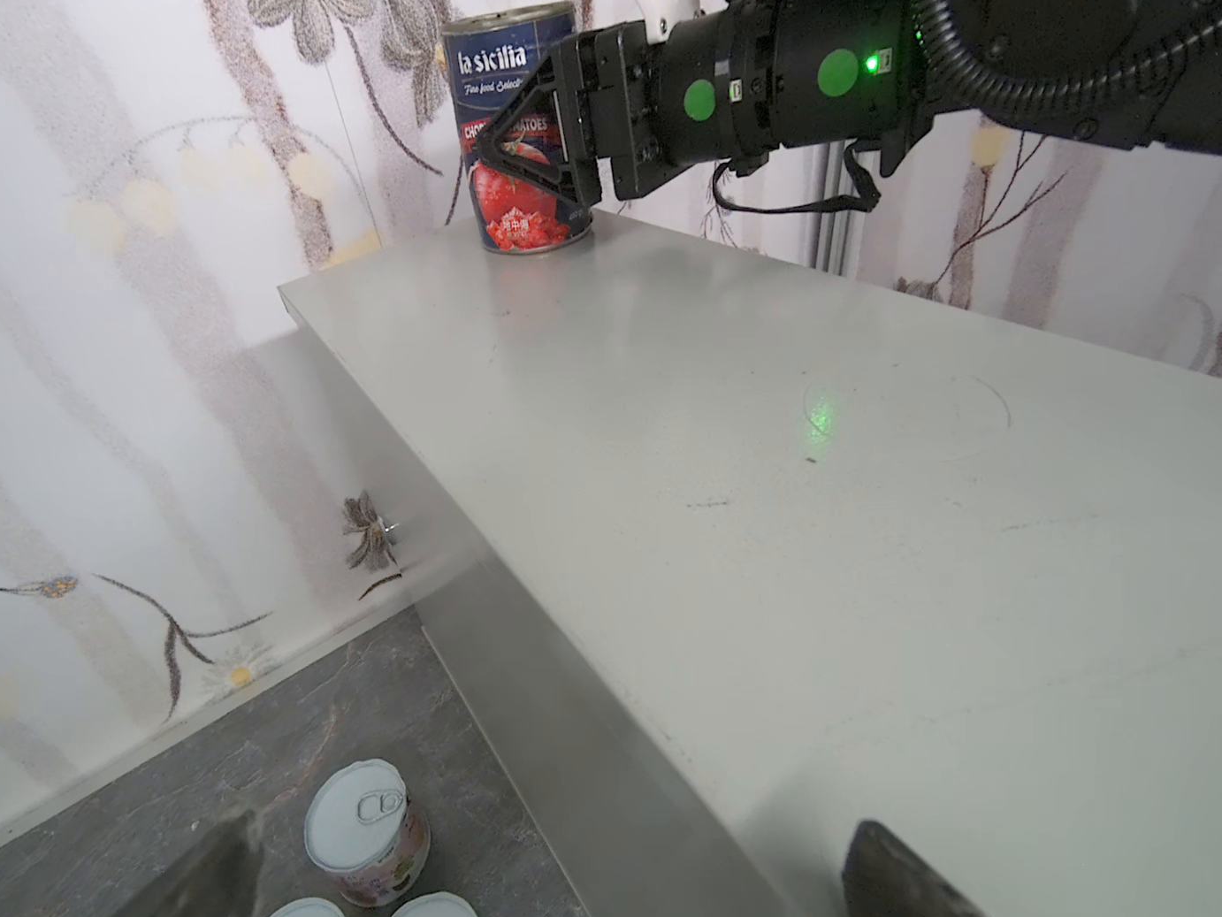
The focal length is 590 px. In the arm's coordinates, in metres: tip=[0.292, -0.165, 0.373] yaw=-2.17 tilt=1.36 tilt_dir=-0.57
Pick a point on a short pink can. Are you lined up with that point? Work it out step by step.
Short pink can: at (366, 828)
Spot straight below the gripper: (559, 893)
Offset right in the image ≈ -0.173 m
Offset up in the image ≈ 0.151 m
Image right, in the arm's axes = (cos(yaw), sin(yaw)) = (cos(-2.17), sin(-2.17)) = (-0.564, -0.826)
Image up, in the arm's axes = (-sin(yaw), cos(yaw)) = (0.826, -0.564)
Move = offset right × image right + offset up × image up = -0.173 × (-0.564, -0.826) + 0.151 × (0.826, -0.564) = (0.222, 0.058) m
New position = tip + move = (0.292, -0.165) + (0.222, 0.058) = (0.514, -0.107) m
Length of the move = √(0.222² + 0.058²) = 0.229 m
Lined up (within 0.02 m)? 0.229 ≥ 0.02, so no
